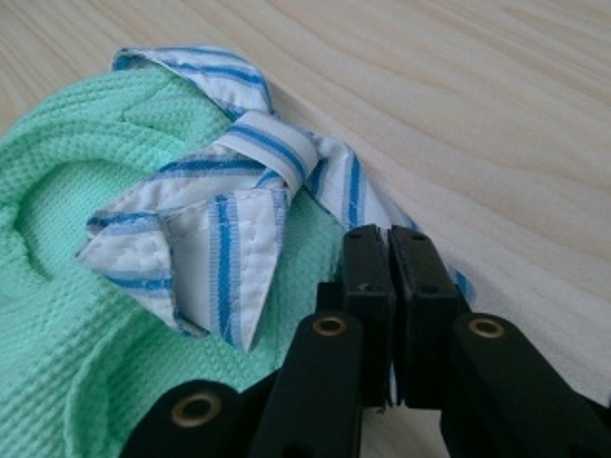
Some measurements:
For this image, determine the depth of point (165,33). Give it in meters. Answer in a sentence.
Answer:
The estimated depth of point (165,33) from the camera is 0.185 meters.
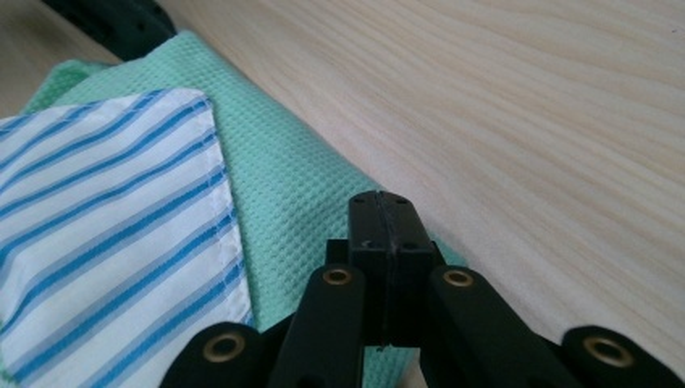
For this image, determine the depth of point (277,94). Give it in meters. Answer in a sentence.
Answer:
The estimated depth of point (277,94) from the camera is 0.155 meters.
